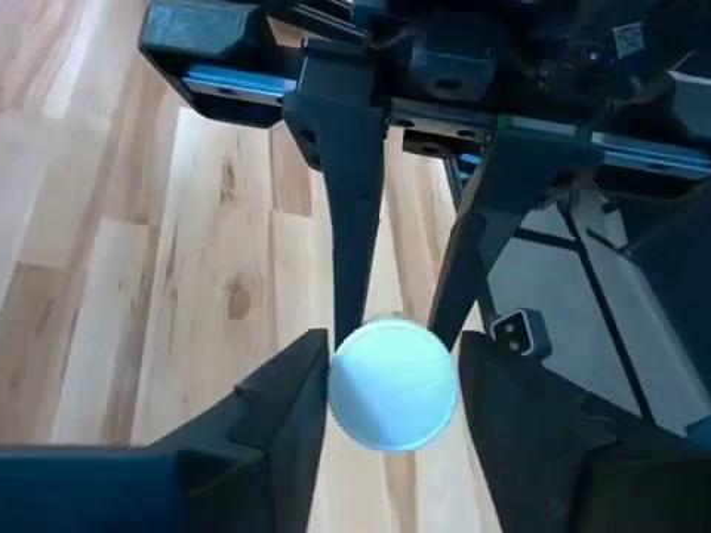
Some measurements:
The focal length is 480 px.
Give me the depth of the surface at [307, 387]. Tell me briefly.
Depth: 3.1 in.

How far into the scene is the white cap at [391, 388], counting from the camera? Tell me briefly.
Close to 3.9 in.

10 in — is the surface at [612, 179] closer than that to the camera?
Yes

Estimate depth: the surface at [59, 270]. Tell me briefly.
Roughly 13.1 in from the viewpoint.

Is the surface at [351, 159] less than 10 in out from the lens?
Yes

